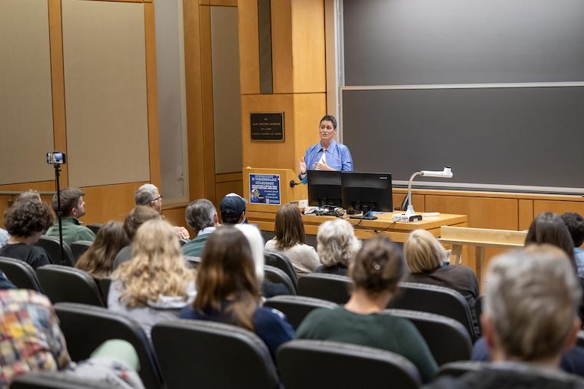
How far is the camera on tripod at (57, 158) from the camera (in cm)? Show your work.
Opposite edges: (46, 158), (66, 158)
Real size ≈ 15.1 cm
Size in the image = 66 - 46 = 20 px
Focal length ≈ 800 px
Depth = focal length * real size / size in the image = 800 * 15.1 / 20 = 604.0 cm
